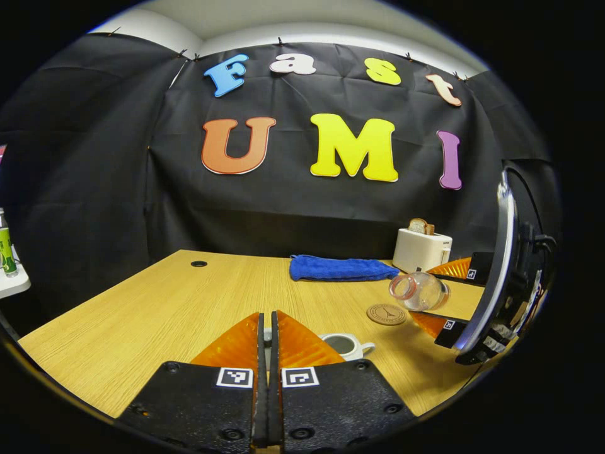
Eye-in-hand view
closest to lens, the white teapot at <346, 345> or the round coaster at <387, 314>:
the white teapot
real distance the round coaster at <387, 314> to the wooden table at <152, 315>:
17.4 inches
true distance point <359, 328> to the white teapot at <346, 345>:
5.1 inches
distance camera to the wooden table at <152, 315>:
9.5 inches
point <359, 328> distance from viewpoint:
12.0 inches
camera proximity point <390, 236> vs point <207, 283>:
point <207, 283>
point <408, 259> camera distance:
24.2 inches
